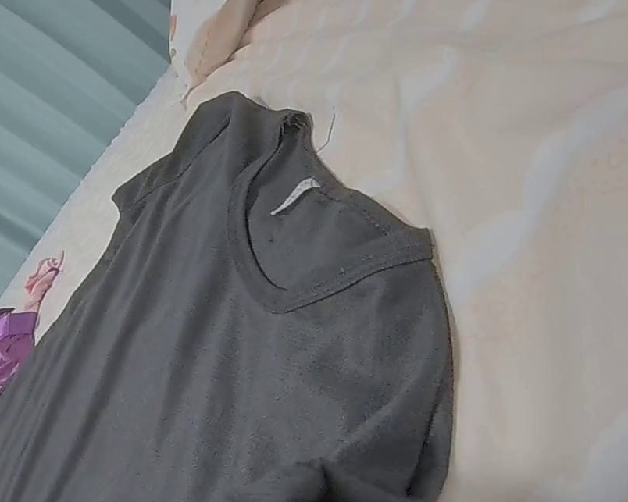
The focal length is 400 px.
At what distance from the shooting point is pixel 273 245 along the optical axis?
210 millimetres

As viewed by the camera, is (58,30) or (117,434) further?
(58,30)

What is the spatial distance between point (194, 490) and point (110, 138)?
168.0 centimetres

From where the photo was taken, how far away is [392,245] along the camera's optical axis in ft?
0.49

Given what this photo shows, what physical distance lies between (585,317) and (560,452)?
34 millimetres

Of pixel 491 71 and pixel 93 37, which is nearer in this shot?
pixel 491 71

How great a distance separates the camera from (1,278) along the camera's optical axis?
1649 millimetres

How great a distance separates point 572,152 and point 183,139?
1.231ft

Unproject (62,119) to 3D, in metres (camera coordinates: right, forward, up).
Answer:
(-0.987, 1.405, 0.560)

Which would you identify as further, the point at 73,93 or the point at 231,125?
the point at 73,93

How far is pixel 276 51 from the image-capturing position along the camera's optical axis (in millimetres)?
426

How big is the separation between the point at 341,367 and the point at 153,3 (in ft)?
5.32

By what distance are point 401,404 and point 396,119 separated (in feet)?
0.43

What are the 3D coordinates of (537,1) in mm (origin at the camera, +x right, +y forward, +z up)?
(125, 194, 134)

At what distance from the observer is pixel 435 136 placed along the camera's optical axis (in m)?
0.16

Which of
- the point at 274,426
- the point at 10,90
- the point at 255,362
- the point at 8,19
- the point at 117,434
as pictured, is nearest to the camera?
the point at 274,426

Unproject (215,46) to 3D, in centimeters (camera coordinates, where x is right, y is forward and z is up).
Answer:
(-13.5, 56.4, 30.8)

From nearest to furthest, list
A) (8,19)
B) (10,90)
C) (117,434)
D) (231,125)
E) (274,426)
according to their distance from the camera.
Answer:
(274,426), (117,434), (231,125), (8,19), (10,90)

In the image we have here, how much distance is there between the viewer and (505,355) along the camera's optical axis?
111mm

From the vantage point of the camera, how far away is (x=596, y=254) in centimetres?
10.1

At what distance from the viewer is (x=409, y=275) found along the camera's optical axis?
0.458ft

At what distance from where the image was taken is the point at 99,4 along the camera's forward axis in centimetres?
123.4

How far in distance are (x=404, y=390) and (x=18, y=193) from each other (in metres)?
1.93
